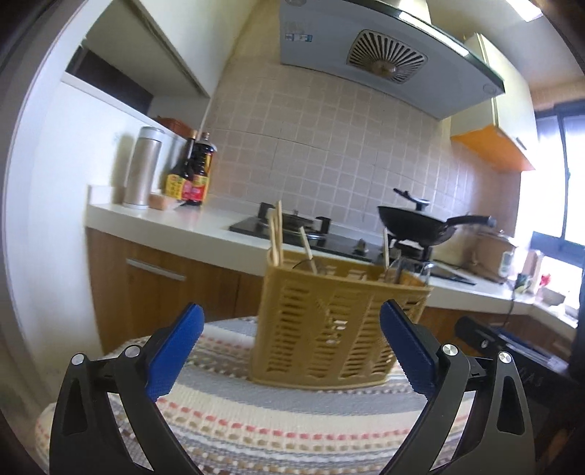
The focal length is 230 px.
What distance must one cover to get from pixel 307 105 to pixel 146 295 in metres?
0.953

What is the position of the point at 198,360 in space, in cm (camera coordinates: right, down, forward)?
(-11.2, 14.1, 22.5)

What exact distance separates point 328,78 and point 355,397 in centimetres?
115.9

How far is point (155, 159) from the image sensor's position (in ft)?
1.465

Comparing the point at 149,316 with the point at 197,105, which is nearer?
the point at 149,316

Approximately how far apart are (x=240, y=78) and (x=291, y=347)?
1107mm

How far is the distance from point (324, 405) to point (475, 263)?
1.108 m

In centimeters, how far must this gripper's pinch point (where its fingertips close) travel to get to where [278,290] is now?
6.4

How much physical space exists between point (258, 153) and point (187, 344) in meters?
0.930

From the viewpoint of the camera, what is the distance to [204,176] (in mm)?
790

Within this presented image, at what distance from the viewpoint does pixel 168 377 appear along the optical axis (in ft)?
0.223

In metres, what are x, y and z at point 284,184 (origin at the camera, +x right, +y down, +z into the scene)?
(-0.035, -0.248, 0.937)

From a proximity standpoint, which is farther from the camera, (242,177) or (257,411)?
(242,177)

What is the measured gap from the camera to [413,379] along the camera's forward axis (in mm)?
68

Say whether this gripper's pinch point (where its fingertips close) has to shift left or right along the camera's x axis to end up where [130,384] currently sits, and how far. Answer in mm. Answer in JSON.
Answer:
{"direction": "left", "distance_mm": 51}

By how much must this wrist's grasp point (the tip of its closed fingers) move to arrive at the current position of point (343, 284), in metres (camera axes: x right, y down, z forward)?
(0.045, 0.003, 0.062)

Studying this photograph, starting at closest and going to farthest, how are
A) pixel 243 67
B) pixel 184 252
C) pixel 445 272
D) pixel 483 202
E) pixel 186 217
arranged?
1. pixel 184 252
2. pixel 186 217
3. pixel 445 272
4. pixel 243 67
5. pixel 483 202

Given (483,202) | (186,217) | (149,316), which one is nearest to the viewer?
(149,316)

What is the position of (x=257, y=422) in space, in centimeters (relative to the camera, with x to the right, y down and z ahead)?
(-3.3, 17.2, 16.2)

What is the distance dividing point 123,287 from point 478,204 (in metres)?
1.626

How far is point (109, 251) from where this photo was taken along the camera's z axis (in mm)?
370

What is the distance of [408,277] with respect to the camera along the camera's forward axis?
0.255 meters

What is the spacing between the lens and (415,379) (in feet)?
0.220

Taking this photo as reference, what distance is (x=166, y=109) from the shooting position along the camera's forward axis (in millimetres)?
815

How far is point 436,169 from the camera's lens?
0.946 meters

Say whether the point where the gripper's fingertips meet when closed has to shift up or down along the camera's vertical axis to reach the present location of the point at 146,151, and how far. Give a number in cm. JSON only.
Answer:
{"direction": "up", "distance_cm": 24.9}

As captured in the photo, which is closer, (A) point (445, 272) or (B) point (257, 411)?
(B) point (257, 411)
